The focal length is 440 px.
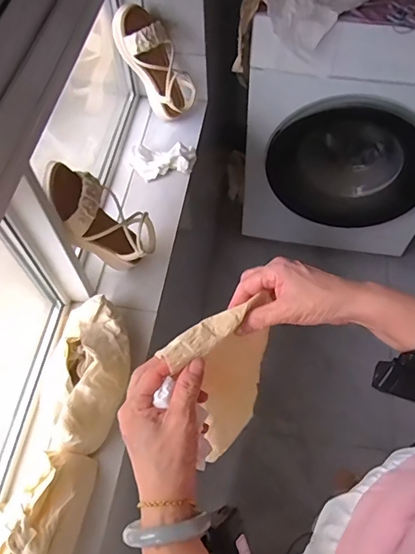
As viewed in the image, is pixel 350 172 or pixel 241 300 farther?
pixel 350 172

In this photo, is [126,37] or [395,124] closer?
[126,37]

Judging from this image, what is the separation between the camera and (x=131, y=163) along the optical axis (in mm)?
983

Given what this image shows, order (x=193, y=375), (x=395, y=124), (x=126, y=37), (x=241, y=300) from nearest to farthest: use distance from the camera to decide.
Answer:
(x=193, y=375)
(x=241, y=300)
(x=126, y=37)
(x=395, y=124)

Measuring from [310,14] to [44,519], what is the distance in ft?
3.48

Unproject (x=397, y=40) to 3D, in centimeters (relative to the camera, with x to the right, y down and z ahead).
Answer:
(41.5, -51.6, 96.6)

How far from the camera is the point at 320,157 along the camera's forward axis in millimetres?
1330

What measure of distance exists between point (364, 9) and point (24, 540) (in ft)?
3.85

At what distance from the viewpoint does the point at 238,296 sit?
0.46 meters

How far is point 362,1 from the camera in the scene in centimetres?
97.6

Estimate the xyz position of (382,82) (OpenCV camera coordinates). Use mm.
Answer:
(412, -460, 1041)

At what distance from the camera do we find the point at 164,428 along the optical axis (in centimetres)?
36.8

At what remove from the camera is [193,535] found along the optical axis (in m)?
0.34

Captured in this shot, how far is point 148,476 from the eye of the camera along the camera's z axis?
0.35 metres

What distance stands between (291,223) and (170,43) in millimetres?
742

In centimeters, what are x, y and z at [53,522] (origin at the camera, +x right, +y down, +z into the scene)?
(-20.8, 33.1, 59.0)

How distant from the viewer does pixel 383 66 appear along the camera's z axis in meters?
1.02

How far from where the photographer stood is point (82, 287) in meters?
0.79

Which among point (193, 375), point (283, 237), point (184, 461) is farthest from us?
point (283, 237)

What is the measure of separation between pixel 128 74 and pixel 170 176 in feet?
1.01

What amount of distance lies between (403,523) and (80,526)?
462 mm

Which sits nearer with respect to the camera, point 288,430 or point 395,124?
point 395,124

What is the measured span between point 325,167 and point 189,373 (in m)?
1.09
